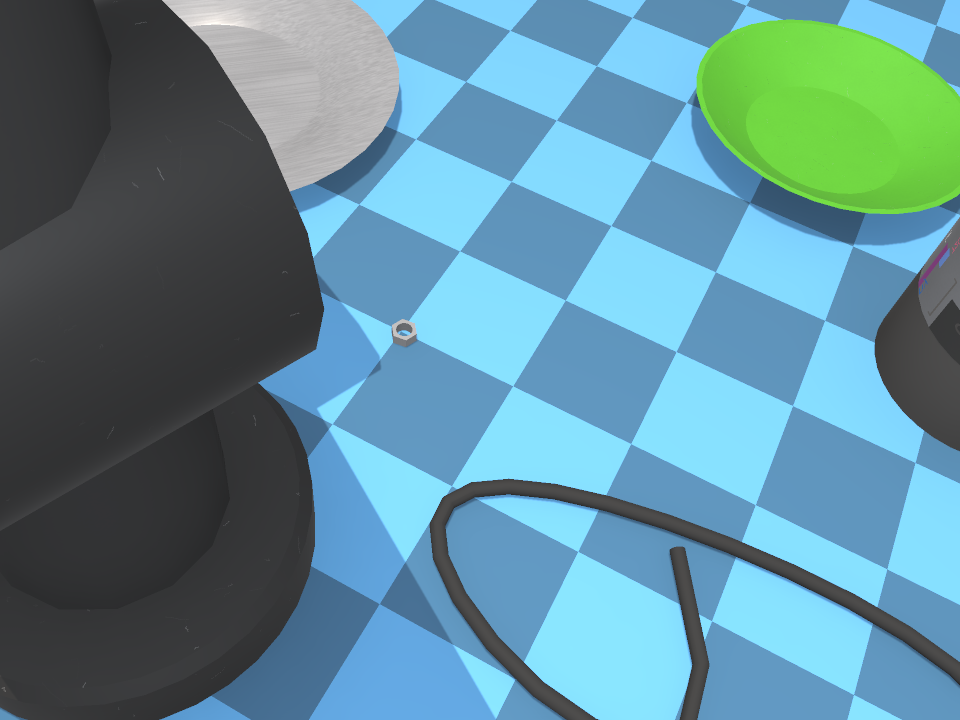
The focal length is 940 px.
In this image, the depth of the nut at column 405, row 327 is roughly 0.390 m.
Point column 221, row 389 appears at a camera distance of 0.213 m.
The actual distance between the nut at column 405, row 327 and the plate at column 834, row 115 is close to 0.271 m.
